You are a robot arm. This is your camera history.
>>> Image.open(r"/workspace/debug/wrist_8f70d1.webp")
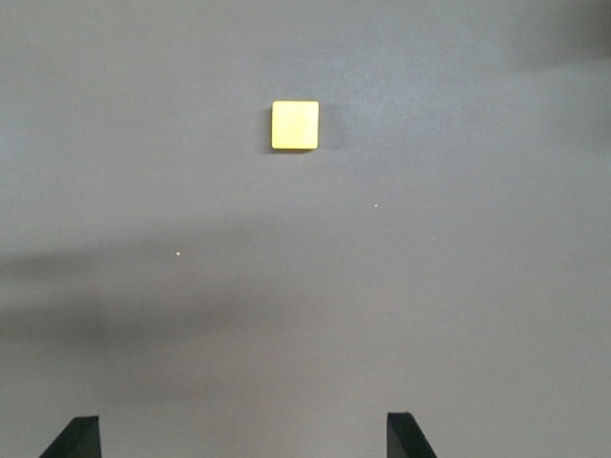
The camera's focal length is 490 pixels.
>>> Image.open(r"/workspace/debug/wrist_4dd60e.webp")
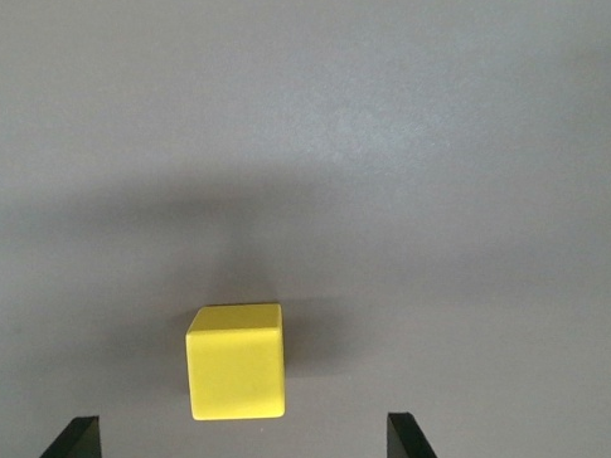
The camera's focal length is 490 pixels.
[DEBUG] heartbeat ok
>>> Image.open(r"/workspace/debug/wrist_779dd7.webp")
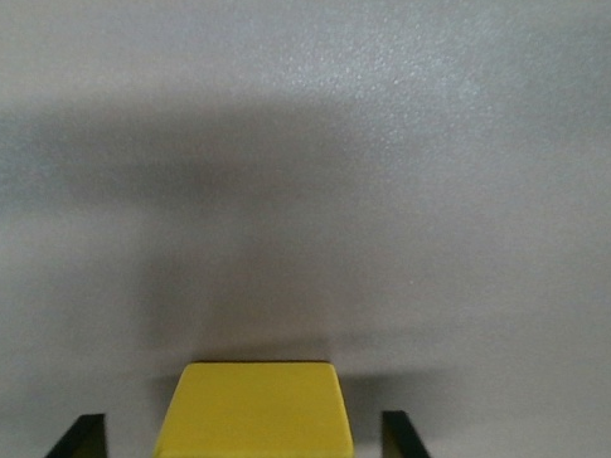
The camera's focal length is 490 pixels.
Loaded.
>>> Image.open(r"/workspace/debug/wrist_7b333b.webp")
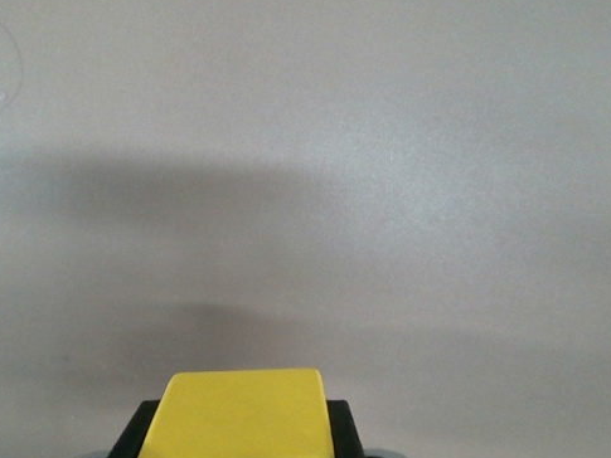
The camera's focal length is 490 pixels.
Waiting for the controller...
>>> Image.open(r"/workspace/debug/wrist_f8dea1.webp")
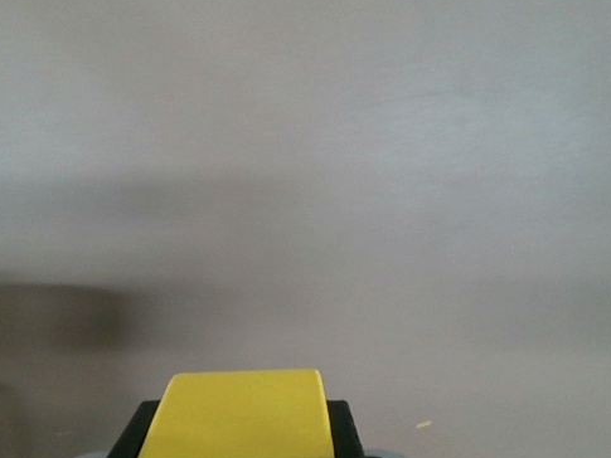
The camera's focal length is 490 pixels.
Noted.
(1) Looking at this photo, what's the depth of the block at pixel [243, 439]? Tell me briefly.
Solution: The block at pixel [243, 439] sits about 124 millimetres away.
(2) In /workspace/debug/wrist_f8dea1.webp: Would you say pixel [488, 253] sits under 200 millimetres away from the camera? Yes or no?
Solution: no
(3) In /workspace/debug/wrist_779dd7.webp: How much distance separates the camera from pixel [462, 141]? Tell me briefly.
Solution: About 146 millimetres from the camera.
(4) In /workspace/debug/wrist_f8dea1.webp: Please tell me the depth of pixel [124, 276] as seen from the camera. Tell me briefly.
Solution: It's 392 millimetres away.
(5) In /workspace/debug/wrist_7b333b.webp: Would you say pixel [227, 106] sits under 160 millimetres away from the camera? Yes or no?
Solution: no
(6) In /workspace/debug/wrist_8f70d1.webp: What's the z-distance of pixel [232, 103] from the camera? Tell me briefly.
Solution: It's roughly 567 millimetres from the lens.
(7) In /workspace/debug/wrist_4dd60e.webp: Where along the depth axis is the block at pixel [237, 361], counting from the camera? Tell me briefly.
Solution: About 249 millimetres.
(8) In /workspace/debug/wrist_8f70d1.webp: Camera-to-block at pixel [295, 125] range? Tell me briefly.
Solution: I'd estimate 530 millimetres.
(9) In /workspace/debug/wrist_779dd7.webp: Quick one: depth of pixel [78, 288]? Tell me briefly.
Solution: 148 millimetres.
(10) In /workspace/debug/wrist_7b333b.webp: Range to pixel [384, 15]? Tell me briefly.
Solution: Estimated at 245 millimetres.
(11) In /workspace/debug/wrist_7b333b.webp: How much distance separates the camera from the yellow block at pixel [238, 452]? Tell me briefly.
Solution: Somewhere near 119 millimetres.
